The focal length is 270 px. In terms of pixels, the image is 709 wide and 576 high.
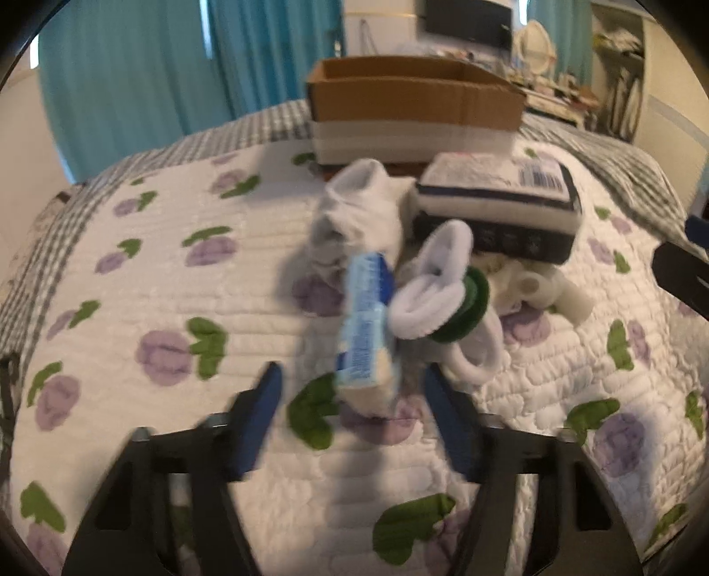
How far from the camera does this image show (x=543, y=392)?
0.126 meters

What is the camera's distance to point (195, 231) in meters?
0.231

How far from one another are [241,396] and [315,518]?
0.078 meters

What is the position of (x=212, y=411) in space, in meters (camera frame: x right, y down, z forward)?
(-0.079, 0.065, 0.131)

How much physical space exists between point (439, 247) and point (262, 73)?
214.4 centimetres

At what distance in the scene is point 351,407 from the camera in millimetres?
136

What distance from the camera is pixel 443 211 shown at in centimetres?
15.7

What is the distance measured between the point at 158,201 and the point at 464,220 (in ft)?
1.121

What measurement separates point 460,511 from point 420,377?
3.16 inches

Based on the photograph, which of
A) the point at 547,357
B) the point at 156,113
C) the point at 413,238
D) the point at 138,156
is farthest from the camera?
the point at 156,113

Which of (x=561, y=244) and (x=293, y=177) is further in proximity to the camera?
(x=293, y=177)

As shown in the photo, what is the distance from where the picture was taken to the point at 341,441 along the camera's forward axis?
4.92 inches

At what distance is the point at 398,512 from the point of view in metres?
0.101

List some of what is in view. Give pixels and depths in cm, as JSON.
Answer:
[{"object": "flowered quilt", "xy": [248, 284], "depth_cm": 18.8}, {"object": "white plush toy", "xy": [545, 293], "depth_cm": 13.5}, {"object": "wrapped tissue pack", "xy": [496, 200], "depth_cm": 13.6}, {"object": "white sock", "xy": [355, 208], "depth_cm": 14.9}, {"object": "small blue tissue packet", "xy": [364, 328], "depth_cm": 11.1}]

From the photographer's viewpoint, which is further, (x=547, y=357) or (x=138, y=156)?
(x=138, y=156)

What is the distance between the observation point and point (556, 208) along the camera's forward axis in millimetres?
116

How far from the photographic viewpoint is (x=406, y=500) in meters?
0.105

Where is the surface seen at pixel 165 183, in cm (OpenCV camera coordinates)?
(-25.6, -15.8, 29.1)
